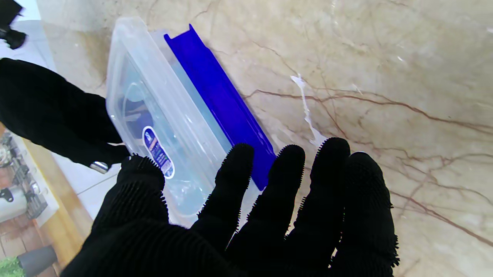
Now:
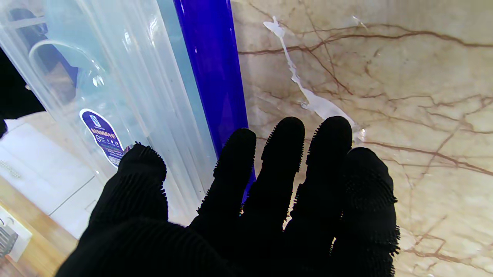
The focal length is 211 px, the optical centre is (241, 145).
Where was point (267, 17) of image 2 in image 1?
[294, 73]
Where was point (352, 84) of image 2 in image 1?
[349, 131]
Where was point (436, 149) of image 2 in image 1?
[409, 195]
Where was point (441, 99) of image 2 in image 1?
[413, 154]
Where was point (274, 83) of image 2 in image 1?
[291, 120]
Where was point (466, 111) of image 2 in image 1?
[431, 167]
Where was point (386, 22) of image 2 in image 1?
[375, 92]
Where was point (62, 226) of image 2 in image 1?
[84, 207]
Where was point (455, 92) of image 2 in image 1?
[423, 151]
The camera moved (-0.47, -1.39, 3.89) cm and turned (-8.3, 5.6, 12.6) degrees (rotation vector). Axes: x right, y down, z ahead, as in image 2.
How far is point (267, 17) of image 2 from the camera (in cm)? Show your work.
In image 1: (294, 73)
Lens distortion: small
Without the rotation = (294, 73) rotated by (8.3, -5.6, -12.6) degrees = (254, 30)
Disparity in x = 254 - 267 = -13 px
Pixels from centre = 254 - 241 = 13 px
Depth = (focal length * move right - pixels from centre * move ahead) / disparity = (211 * (-0.47) - 13 * 3.89) / (-13) = (-99.17 - 50.57) / (-13) = -149.74 / (-13) = 11.5 cm
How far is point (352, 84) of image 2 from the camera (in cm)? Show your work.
In image 1: (349, 131)
Lens distortion: small
Without the rotation = (349, 131) rotated by (8.3, -5.6, -12.6) degrees = (318, 80)
Disparity in x = 318 - 352 = -34 px
Pixels from centre = 318 - 241 = 77 px
Depth = (focal length * move right - pixels from centre * move ahead) / disparity = (211 * (-0.47) - 77 * 3.89) / (-34) = (-99.17 - 299.53) / (-34) = -398.7 / (-34) = 11.7 cm
